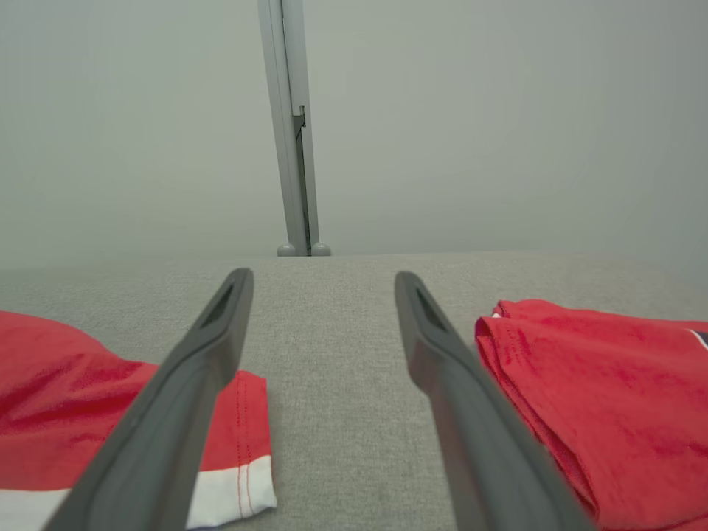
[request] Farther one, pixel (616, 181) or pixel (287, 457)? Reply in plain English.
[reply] It would be pixel (616, 181).
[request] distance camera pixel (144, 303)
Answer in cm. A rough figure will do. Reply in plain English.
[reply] It's roughly 33 centimetres from the lens.
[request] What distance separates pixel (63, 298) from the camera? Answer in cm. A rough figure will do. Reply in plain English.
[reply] It's about 35 centimetres away.
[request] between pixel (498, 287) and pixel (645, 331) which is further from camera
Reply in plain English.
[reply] That would be pixel (498, 287).
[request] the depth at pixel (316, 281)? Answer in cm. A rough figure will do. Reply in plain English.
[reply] Maybe 36 centimetres.
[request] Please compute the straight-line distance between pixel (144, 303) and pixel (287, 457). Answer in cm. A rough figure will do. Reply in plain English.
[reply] Estimated: 22 centimetres.
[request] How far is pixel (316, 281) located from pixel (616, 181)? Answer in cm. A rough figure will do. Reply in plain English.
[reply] roughly 58 centimetres
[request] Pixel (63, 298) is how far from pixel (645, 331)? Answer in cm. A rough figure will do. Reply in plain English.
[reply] About 50 centimetres apart.
